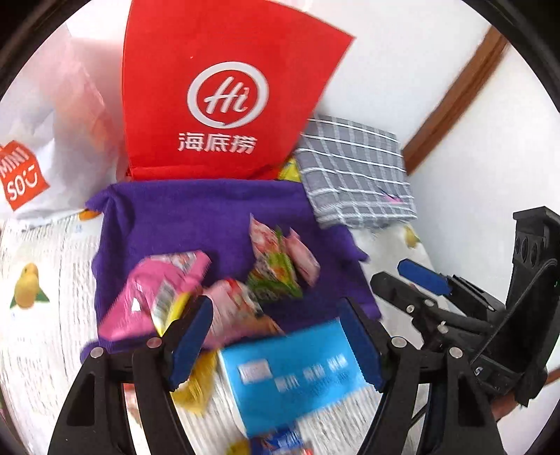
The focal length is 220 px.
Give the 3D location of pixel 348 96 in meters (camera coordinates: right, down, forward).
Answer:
(0.147, -0.292, 0.340)

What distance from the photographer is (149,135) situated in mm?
189

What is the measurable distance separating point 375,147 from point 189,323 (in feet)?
1.659

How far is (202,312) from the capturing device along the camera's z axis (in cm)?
9.7

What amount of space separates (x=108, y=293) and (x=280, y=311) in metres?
0.196

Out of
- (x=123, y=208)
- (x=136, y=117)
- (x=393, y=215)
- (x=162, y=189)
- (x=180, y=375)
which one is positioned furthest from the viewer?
(x=393, y=215)

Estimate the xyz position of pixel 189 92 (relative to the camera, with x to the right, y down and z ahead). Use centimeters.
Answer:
(-8.5, -15.0, 16.3)

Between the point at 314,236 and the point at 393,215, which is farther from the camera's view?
the point at 393,215

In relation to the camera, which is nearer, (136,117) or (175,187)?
(136,117)

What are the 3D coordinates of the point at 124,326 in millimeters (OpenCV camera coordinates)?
(-131, 73, 142)

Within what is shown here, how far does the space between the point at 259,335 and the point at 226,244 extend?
129mm

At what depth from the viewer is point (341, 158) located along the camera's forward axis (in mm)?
373

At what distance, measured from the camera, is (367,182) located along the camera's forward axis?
38.3cm

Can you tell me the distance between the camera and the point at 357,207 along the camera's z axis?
329 mm

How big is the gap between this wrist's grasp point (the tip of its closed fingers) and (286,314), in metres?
0.129

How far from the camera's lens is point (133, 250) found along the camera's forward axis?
0.217 meters

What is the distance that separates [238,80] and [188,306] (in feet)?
0.710

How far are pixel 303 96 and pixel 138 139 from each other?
0.198m

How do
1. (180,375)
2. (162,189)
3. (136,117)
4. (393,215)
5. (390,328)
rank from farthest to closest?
(393,215) → (390,328) → (162,189) → (136,117) → (180,375)

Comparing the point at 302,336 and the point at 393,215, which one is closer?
the point at 302,336

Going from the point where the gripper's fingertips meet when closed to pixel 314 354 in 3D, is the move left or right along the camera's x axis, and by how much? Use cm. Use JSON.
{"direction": "right", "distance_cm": 3.6}

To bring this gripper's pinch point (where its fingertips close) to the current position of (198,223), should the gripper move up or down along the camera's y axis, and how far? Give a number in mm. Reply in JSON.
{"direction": "up", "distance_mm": 60}

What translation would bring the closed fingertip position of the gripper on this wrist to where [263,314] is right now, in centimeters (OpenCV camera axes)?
(-1.0, 2.7, 4.7)

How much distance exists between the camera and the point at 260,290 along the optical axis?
0.754 feet

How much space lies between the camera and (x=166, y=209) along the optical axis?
25.6 centimetres

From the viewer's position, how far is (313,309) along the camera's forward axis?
0.862 feet

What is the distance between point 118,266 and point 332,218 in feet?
0.934
